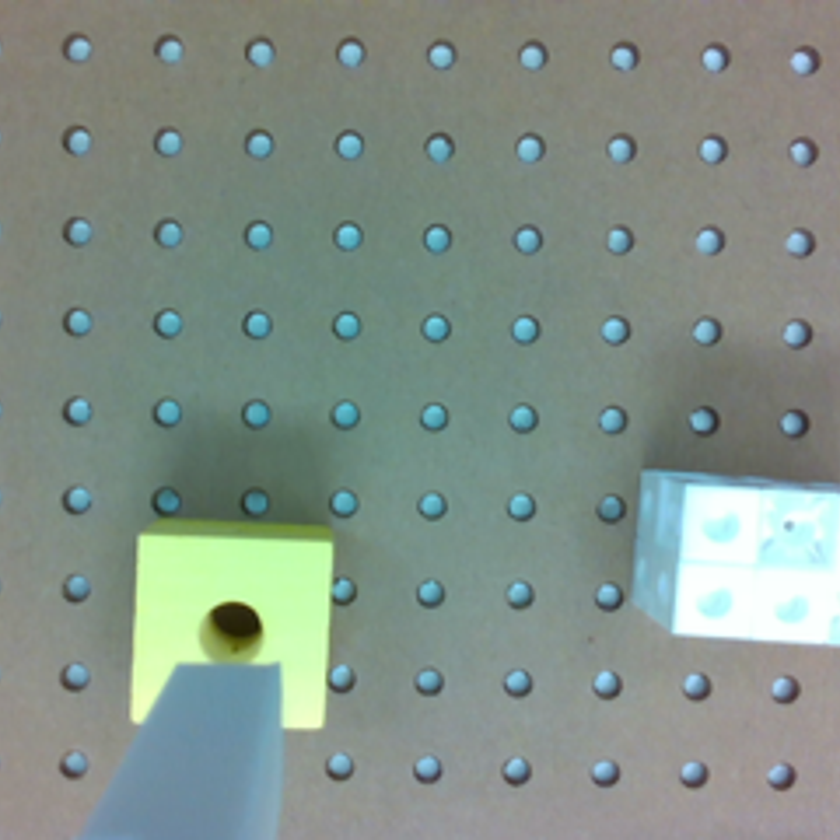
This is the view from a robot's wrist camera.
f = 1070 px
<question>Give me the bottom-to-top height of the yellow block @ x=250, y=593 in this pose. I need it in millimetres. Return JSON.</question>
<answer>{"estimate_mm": 31}</answer>
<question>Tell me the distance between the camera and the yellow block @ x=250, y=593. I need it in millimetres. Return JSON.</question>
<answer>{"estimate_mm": 272}</answer>
